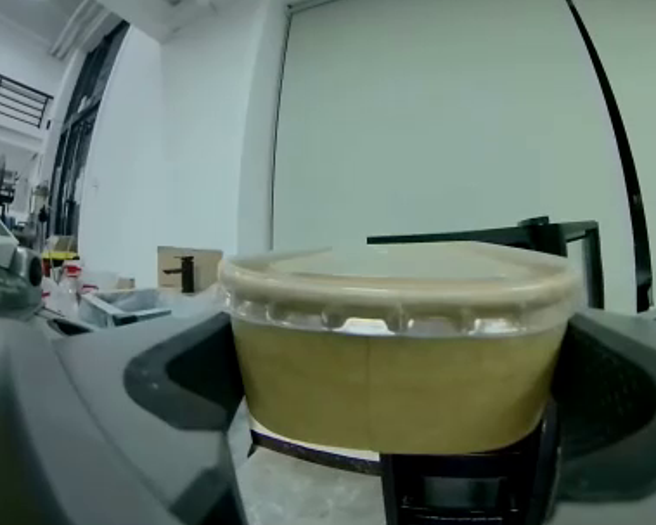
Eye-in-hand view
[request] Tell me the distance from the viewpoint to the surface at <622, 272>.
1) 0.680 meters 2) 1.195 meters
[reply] 1
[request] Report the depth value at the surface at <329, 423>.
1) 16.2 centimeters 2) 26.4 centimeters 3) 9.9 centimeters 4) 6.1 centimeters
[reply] 3
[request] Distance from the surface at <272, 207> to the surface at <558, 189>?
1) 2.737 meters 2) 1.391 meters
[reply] 2
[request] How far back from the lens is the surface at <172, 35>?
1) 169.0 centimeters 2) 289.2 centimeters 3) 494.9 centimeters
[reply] 1
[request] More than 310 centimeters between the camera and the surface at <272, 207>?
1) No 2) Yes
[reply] 1
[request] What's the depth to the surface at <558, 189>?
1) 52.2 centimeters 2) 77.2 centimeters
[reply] 2
